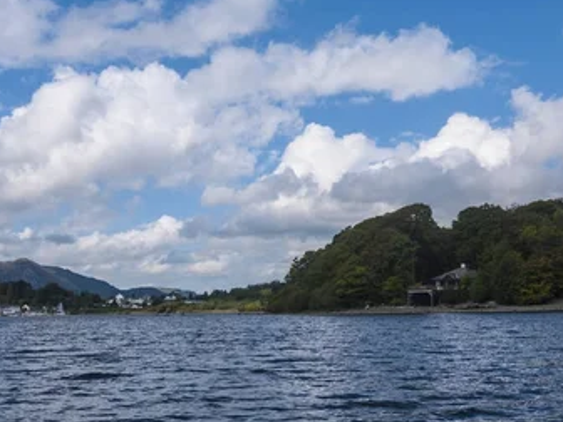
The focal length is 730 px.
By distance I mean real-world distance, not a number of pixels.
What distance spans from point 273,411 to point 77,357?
120 feet

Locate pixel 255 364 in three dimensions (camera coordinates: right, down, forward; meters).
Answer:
(-1.63, 9.90, 48.32)

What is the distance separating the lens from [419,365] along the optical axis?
43.1 metres

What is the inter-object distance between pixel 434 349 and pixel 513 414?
3262 cm

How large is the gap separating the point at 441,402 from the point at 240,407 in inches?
298

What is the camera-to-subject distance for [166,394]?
108ft

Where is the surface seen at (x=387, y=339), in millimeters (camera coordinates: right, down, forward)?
(11079, 13250, 76429)

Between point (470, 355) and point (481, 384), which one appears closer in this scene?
point (481, 384)

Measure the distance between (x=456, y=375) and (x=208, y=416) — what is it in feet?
51.3

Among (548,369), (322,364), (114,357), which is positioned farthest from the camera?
(114,357)

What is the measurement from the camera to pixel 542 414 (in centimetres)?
2454

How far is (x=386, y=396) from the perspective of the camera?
1192 inches

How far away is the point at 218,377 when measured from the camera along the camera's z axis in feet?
131

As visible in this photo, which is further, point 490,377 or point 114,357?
point 114,357

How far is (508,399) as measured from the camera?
28292 millimetres

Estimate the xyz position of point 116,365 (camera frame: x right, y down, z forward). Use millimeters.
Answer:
(-10918, 10267, 50101)

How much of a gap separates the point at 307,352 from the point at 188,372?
16905mm

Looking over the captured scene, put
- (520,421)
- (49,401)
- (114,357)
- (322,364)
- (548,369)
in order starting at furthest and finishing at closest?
(114,357)
(322,364)
(548,369)
(49,401)
(520,421)

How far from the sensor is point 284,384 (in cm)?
3567

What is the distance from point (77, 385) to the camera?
36971mm

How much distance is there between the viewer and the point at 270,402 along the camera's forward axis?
2936cm

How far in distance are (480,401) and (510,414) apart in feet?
10.3
